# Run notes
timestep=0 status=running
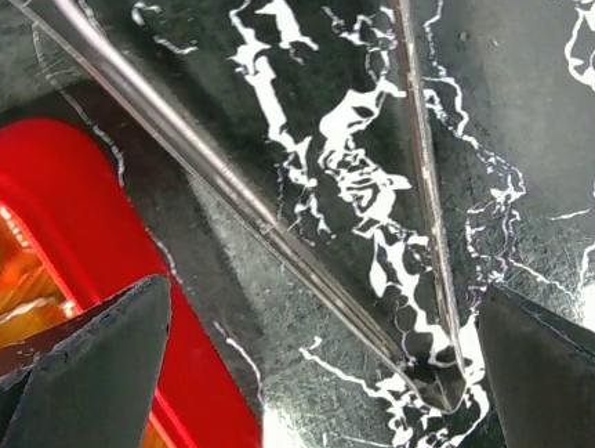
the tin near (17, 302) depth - 198 mm
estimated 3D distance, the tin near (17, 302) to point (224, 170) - 88 mm
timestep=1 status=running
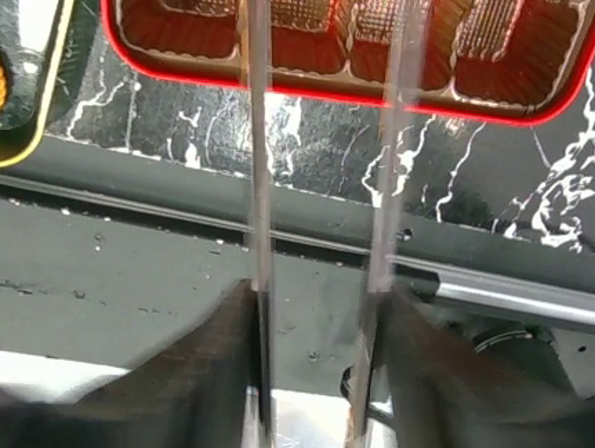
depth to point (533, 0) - 224 mm
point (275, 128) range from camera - 278 mm
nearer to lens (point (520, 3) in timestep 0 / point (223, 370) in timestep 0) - point (520, 3) in timestep 0
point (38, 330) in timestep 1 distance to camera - 346 mm
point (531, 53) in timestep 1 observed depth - 229 mm
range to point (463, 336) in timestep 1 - 349 mm
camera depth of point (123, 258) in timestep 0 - 186 mm
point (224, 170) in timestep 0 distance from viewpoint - 200 mm
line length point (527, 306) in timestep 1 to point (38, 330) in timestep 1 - 316 mm
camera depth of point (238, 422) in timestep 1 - 105 mm
